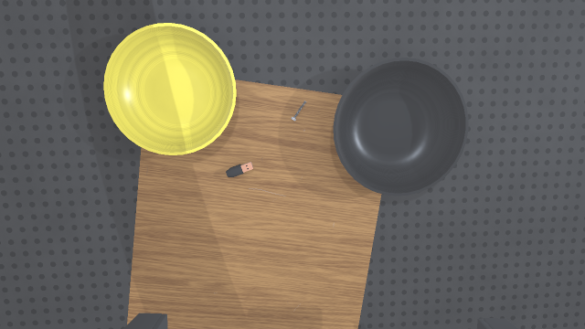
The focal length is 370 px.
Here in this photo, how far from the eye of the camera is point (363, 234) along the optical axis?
1.430 feet

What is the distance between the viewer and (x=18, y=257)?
0.415m

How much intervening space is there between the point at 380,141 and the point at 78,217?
351 millimetres

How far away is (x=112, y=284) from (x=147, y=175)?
0.136 m

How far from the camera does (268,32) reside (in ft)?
1.298

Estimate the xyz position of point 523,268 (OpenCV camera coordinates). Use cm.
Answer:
(28.6, 12.8, 45.5)

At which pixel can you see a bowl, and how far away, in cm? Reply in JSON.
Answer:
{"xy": [169, 89], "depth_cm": 39.4}

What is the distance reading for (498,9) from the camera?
407 millimetres

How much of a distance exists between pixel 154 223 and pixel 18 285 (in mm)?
171

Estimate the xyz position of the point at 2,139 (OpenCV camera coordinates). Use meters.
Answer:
(-0.312, -0.027, 0.395)

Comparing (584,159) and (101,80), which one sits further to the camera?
(584,159)

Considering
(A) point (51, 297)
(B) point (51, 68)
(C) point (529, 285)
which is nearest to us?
(B) point (51, 68)

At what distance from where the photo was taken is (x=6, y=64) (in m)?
0.385

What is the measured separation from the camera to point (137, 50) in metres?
0.374

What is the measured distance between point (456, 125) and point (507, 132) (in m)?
0.080

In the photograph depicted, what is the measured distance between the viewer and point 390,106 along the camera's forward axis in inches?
16.19

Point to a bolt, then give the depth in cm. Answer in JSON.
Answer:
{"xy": [298, 111], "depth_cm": 40.6}

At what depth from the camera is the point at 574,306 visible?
0.468 meters

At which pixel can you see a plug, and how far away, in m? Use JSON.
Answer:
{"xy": [239, 169], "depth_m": 0.403}

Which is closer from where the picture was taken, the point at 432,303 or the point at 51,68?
the point at 51,68
